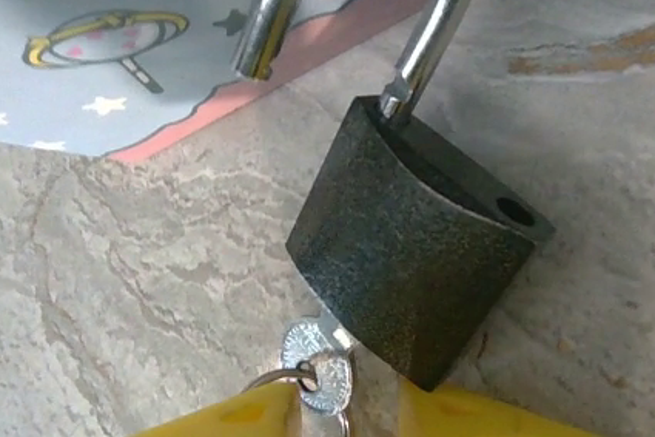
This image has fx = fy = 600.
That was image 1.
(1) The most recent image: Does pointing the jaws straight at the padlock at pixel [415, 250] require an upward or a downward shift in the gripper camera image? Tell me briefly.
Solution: Up, toward the padlock at pixel [415, 250].
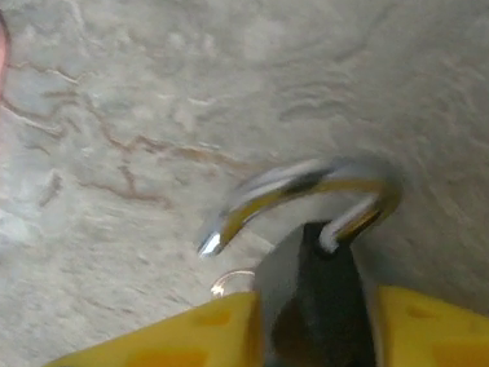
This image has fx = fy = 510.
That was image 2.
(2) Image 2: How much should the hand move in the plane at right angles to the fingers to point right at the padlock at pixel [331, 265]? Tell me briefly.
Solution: About 0.2 centimeters to the right and 1.1 centimeters up.
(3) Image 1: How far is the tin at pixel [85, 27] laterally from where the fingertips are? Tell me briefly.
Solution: Roughly 3.6 centimeters to the left.
